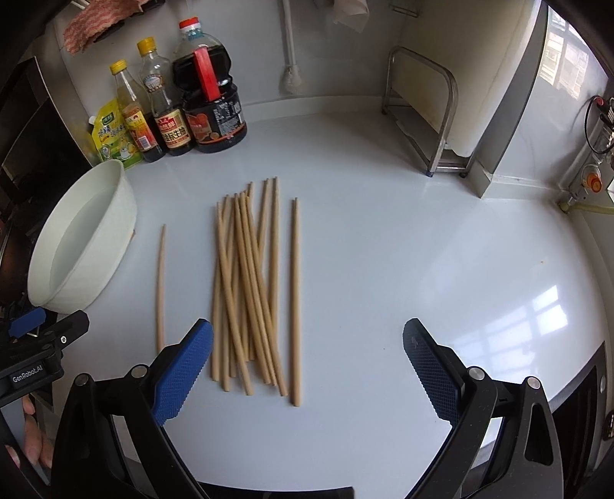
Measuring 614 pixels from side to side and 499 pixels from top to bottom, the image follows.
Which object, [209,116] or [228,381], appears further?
[209,116]

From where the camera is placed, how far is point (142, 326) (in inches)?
8.92

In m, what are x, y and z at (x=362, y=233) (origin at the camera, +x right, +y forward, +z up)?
(0.063, 0.271, 0.033)

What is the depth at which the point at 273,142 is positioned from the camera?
373 mm

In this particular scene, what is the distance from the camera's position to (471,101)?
0.181 m

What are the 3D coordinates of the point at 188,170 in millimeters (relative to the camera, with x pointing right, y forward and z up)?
(-214, 359, 162)

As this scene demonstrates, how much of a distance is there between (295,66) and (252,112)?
0.132 metres

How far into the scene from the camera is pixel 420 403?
0.177 metres

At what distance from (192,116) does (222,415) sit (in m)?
0.423

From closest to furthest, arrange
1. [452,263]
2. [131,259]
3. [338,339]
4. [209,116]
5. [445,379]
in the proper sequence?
1. [445,379]
2. [338,339]
3. [452,263]
4. [131,259]
5. [209,116]

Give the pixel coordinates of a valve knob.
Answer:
(592,185)

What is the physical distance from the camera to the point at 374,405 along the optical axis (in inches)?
7.16

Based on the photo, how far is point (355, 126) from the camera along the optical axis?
15.28 inches

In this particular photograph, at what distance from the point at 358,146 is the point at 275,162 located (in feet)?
0.459

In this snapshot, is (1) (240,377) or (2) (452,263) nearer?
(1) (240,377)

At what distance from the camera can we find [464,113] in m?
0.199

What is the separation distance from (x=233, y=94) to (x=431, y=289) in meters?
0.410

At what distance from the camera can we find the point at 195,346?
88mm
